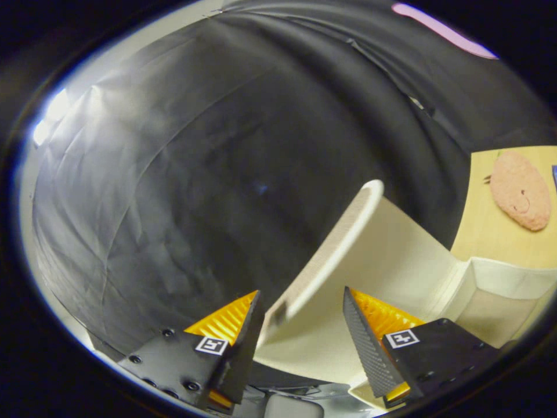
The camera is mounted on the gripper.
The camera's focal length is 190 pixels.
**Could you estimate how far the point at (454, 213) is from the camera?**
~43.0 cm

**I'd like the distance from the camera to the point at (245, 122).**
~38.2 cm

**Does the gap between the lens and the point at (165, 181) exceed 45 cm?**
No

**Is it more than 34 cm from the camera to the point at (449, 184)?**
Yes

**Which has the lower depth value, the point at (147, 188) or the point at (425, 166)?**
The point at (147, 188)

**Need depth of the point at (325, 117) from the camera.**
~39.7 cm

